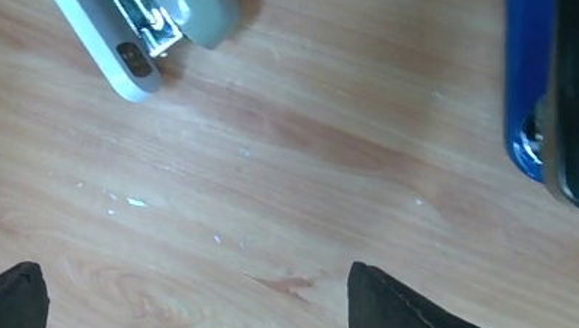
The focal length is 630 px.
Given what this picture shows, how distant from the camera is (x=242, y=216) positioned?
0.259 m

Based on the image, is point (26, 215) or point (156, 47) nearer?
point (156, 47)

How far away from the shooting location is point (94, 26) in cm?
21.5

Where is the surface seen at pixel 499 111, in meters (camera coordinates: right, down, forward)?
(0.072, -0.018, 0.232)

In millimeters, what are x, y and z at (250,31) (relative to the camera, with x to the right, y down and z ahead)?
(-15, -49, 237)

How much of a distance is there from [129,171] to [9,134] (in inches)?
2.31

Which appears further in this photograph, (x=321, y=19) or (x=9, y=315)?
(x=321, y=19)

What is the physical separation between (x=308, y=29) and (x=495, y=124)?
74 millimetres

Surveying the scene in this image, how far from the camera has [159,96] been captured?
0.819 feet

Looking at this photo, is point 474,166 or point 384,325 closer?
point 384,325

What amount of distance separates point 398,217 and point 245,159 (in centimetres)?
6.3

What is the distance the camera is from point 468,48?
8.96 inches

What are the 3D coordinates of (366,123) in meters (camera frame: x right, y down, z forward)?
(0.028, -0.015, 0.240)

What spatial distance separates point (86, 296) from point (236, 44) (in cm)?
13.9

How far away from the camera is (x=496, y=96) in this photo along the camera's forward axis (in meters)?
0.231

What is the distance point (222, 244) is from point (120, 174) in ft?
0.174

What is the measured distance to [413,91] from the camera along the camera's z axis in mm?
234

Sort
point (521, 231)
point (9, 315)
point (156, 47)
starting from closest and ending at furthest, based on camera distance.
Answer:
point (9, 315) → point (156, 47) → point (521, 231)

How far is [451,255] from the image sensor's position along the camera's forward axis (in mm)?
250

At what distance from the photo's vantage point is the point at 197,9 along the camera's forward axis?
0.687 ft

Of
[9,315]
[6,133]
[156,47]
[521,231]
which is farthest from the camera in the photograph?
[6,133]

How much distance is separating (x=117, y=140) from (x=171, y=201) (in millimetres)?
34

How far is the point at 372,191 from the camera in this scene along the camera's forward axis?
247mm
